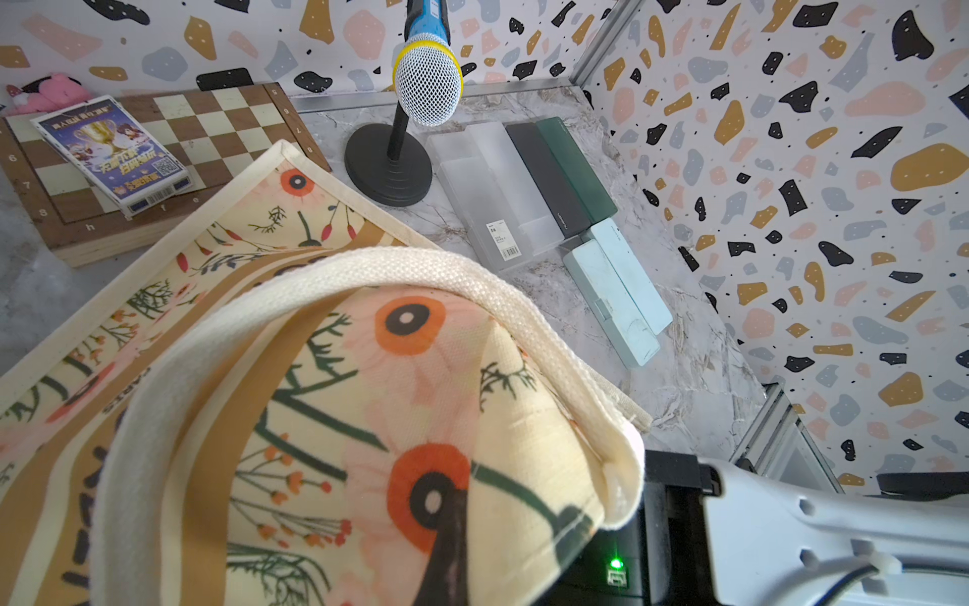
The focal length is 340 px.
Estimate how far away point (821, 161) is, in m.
0.54
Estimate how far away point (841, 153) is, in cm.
51.7
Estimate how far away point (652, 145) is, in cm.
69.1
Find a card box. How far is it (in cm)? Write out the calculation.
Location: (112, 153)
Edge pixels: (88, 180), (141, 124)
Apparent size = √((141 - 88)² + (180 - 124)²) = 77 px
Physical size ≈ 6.2 cm
Distance = focal length × physical size / apparent size = 340 × 6.2 / 77 = 27.4 cm
